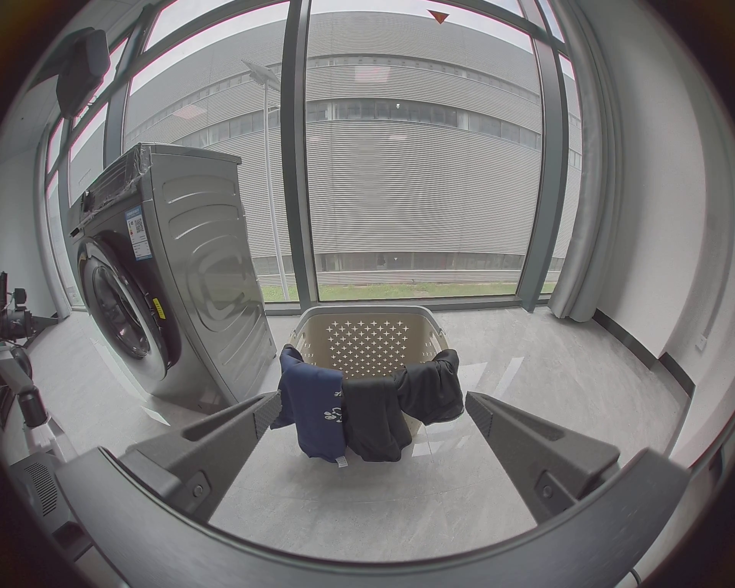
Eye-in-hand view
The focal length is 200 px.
Query: Say how far point (281, 296) is from point (461, 181). I need it in cm. Reply in plain English.
Result: 126 centimetres or so.
Query: At what distance from the camera does point (495, 233) appear (cm)? Reply in plain English.
Result: I'd estimate 110 centimetres.
Query: Point (461, 181) vs point (459, 411), which is nearer the lens? Reply in plain English.
Result: Closer: point (459, 411)
Query: What's the z-distance of point (193, 293) from the camera (cm)? Reply in plain English.
Result: It's roughly 39 centimetres from the lens.
